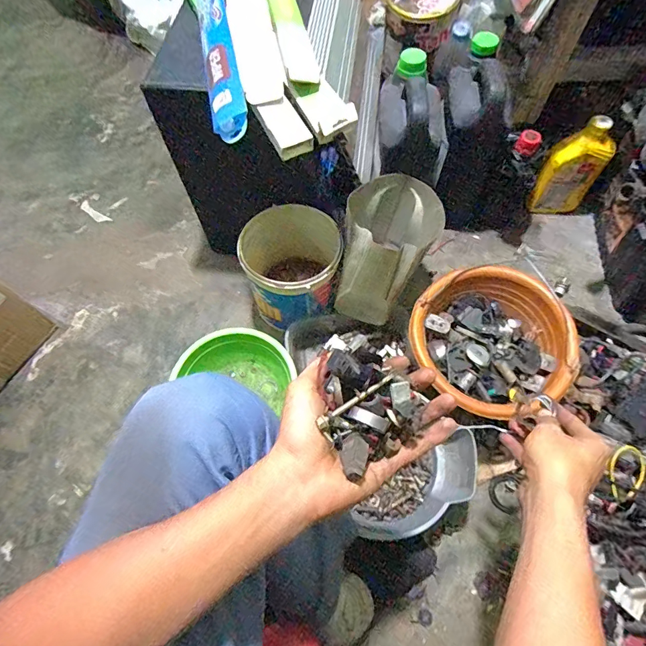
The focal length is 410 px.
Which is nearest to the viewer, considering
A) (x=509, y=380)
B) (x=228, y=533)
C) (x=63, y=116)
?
(x=228, y=533)

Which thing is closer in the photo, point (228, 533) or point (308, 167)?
point (228, 533)

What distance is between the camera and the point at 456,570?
0.655m

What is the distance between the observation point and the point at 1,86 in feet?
4.126

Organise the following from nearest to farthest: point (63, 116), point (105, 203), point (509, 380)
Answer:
point (509, 380), point (105, 203), point (63, 116)

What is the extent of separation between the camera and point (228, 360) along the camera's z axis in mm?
791

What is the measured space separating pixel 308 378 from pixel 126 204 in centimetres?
91.1

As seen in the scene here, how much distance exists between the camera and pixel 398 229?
2.781 ft

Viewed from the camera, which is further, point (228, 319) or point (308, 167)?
point (228, 319)

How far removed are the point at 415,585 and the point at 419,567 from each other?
0.026m

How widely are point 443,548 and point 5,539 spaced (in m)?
0.746

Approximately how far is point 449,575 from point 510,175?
758mm

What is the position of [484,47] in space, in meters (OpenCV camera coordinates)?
(0.290, -0.495, 0.740)

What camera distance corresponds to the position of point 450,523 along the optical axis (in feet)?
2.218

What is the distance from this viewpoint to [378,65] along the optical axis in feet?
3.043

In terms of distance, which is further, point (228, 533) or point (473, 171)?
point (473, 171)

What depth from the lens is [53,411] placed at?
0.788 m

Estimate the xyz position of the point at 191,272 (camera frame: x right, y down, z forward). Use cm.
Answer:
(-30.0, -11.5, 92.1)

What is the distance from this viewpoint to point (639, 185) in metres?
0.713

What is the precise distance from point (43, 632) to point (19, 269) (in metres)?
0.901

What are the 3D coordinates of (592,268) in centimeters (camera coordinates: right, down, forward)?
(59.2, -12.0, 90.3)

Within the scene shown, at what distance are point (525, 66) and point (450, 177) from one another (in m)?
0.238

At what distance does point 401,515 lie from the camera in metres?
0.671
